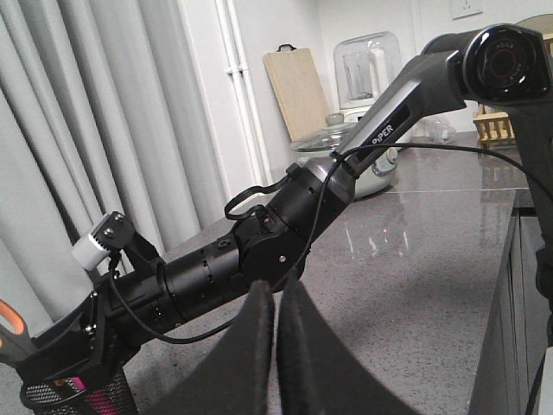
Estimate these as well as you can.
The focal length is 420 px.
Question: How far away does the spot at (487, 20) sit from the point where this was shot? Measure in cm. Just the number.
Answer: 129.7

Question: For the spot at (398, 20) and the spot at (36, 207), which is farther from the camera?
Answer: spot at (398, 20)

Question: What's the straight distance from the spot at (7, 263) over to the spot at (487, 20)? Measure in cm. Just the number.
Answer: 137.6

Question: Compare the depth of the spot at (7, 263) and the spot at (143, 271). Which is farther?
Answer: spot at (7, 263)

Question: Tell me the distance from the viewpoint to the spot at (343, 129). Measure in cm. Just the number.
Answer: 104.3

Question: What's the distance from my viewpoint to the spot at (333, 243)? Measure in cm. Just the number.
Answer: 77.8

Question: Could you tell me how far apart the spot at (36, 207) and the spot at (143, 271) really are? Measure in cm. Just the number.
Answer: 46.2

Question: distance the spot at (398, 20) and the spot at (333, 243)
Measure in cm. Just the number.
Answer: 96.8

